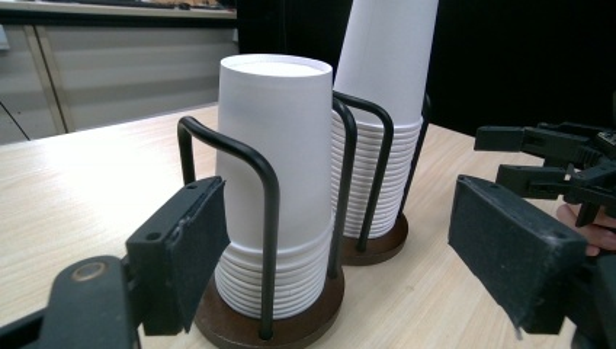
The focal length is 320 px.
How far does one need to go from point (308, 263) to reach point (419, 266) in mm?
120

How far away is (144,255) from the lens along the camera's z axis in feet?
0.210

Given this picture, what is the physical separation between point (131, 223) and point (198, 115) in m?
0.284

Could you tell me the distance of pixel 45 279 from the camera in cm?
21.6

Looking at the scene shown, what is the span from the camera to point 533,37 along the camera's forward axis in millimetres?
673

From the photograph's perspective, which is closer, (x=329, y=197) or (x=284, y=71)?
(x=284, y=71)

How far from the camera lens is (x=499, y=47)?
2.366 feet

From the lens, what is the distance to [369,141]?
0.728 ft

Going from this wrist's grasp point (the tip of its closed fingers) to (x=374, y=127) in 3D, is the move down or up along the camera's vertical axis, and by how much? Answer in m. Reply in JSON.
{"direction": "up", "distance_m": 0.040}

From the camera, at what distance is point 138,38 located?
1444 mm

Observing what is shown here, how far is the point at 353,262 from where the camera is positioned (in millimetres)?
250

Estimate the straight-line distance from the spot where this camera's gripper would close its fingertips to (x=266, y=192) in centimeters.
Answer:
3.1

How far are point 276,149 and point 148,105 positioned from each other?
169.8cm

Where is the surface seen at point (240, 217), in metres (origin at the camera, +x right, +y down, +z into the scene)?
(-0.035, 0.021, 0.160)

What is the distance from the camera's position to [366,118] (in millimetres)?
218

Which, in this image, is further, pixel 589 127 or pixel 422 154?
pixel 422 154

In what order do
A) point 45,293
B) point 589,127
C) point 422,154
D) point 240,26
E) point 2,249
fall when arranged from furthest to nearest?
1. point 240,26
2. point 422,154
3. point 589,127
4. point 2,249
5. point 45,293

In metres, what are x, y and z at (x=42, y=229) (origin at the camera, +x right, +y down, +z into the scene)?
(-0.219, 0.044, 0.258)

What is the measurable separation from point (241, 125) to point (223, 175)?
3.1 centimetres

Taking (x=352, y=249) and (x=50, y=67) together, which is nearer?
(x=352, y=249)

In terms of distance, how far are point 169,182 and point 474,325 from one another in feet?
0.999

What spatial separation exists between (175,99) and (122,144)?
4.673 feet

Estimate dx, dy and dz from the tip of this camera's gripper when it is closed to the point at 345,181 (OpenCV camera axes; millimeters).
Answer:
(12, -4, 74)

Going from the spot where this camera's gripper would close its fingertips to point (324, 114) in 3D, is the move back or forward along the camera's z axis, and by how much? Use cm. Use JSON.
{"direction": "forward", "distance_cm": 3.9}

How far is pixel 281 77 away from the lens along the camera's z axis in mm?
130

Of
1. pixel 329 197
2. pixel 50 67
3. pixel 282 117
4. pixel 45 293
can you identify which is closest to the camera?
pixel 282 117

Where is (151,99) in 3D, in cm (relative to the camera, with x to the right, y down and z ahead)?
(-80.0, -38.6, 160.2)
